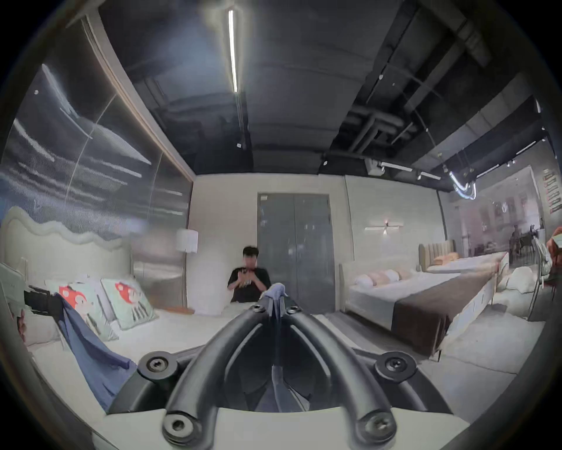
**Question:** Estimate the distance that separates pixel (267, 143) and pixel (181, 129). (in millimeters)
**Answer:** Roughly 2265 mm

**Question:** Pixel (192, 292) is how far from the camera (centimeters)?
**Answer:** Roughly 260.8 cm

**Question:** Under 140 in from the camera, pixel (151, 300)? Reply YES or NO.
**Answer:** YES

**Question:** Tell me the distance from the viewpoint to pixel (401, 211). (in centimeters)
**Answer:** Roughly 339.6 cm

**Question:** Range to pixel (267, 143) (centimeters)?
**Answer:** Roughly 243.0 cm

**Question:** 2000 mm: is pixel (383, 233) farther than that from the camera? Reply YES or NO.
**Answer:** YES

